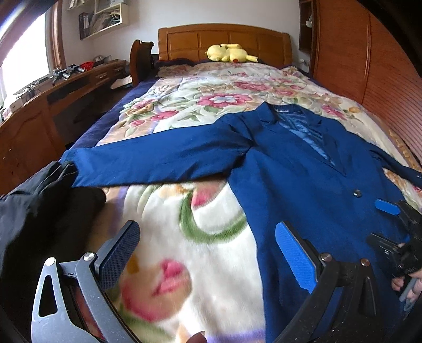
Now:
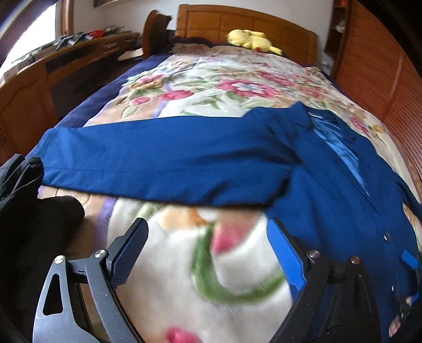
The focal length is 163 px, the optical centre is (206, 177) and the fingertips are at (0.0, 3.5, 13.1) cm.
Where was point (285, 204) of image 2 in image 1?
[240, 172]
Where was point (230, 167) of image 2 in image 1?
[201, 154]
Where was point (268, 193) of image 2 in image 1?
[226, 165]
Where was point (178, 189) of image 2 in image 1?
[168, 172]
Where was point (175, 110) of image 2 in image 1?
[165, 126]
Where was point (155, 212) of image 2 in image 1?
[155, 190]
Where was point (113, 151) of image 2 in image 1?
[123, 158]
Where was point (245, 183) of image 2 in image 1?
[210, 162]
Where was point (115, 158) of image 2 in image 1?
[125, 162]
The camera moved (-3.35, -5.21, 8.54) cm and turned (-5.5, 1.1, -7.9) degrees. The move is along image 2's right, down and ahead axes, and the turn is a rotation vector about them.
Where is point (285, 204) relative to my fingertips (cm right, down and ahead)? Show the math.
Match in image 1: (240, 172)
Lens distortion: too large to triangulate
Estimated depth ≈ 15.3 cm
Right of the camera ≈ 8.1 cm
Down from the camera ≈ 2.8 cm
From the fingertips = (right, down, depth) - fingertips = (8.1, 2.8, 15.3) - (0.0, 3.5, 13.1) = (8.1, -0.7, 2.2) cm
Between the fingers? no
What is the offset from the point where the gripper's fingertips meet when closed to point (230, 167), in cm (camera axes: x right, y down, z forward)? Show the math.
Match in image 1: (201, 154)
Lens distortion: small
With the camera's turn undone = (201, 154) rotated by (5.5, -1.1, 7.9) degrees = (202, 137)
Parallax in y = 137 - 167 = -30 px
Pixels from centre = 137 - 177 = -40 px
Depth = (focal length × move down - pixels from centre × move ahead) / parallax = (163 × (-5.21) - (-40) × 8.54) / (-30) = (-849.23 - (-341.6)) / (-30) = -507.63 / (-30) = 16.9 cm
Right of the camera = (x - centre x) × depth / focal length = (230 - 206) × 16.9 / 163 = 2.5 cm
Down from the camera = (y - centre y) × depth / focal length = (167 - 177) × 16.9 / 163 = -1.0 cm
From the fingertips = (right, down, depth) - fingertips = (2.5, -1.0, 16.9) - (0.0, 3.5, 13.1) = (2.5, -4.5, 3.8) cm
Between the fingers? no
